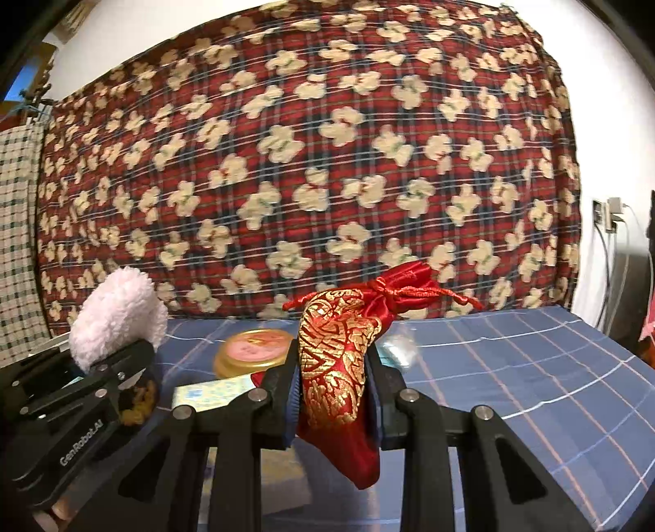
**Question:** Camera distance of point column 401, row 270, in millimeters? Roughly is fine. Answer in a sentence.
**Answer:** The camera is 124 mm from point column 401, row 270.

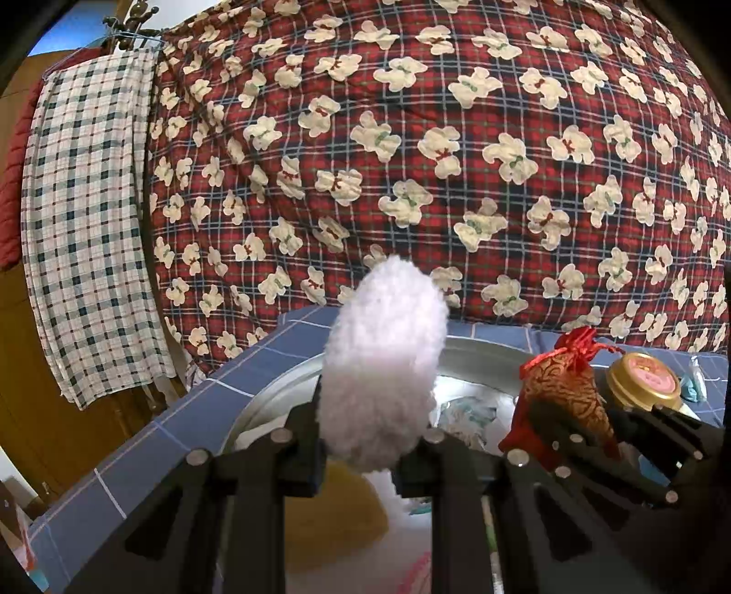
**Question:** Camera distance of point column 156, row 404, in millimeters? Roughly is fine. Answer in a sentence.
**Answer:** The camera is 829 mm from point column 156, row 404.

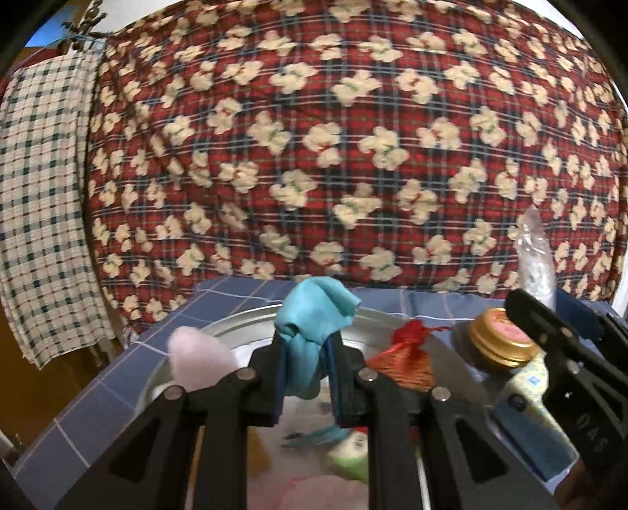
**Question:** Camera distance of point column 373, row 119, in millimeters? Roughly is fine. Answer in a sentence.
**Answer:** The camera is 315 mm from point column 373, row 119.

